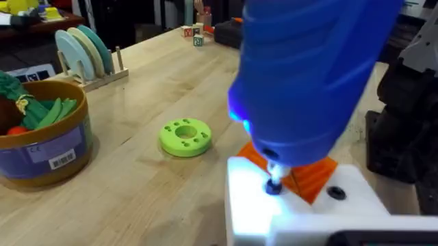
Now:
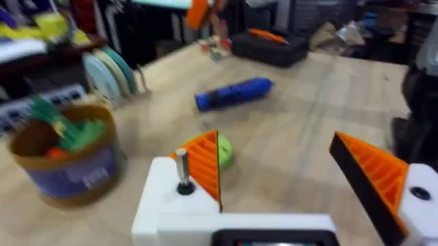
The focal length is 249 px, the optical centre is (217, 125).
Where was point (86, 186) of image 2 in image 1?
[50, 167]
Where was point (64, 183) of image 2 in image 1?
[26, 163]
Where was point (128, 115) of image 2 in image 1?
[102, 97]
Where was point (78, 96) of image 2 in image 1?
[47, 76]
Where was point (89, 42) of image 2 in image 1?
[61, 18]
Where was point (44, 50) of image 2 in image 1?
[7, 22]
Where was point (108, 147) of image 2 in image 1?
[78, 126]
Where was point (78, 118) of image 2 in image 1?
[46, 96]
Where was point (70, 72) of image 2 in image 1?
[40, 51]
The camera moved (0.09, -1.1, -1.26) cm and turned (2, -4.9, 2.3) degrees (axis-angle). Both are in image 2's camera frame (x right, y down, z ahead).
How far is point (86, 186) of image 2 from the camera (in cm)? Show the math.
In image 1: (50, 167)
Lens distortion: small
Corrected for the turn = (50, 167) rotated by (-2, 4.9, -2.3) degrees = (80, 180)
Shift in x = 80 - 86 = -6 px, too small to triangulate
Estimated depth ≈ 35.0 cm
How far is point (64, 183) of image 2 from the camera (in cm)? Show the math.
In image 1: (26, 163)
Lens distortion: small
Corrected for the turn = (26, 163) rotated by (-2, 4.9, -2.3) degrees = (58, 176)
Shift in y = 176 - 183 = -7 px, too small to triangulate
Estimated depth ≈ 33.1 cm
